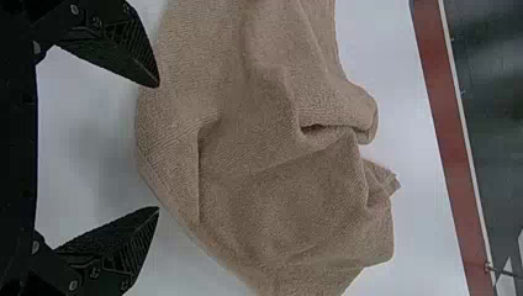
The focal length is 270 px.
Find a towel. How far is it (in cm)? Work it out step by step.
Pixel: (257, 120)
Endpoints: (137, 148), (358, 148)
Apparent size = 358 − 137 = 221 px
Actual size ≈ 22.8 cm
Depth = focal length × actual size ÷ apparent size = 270 × 22.8 ÷ 221 = 27.9 cm
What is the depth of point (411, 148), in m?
0.445
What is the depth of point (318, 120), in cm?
28.9
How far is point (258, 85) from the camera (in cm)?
26.1
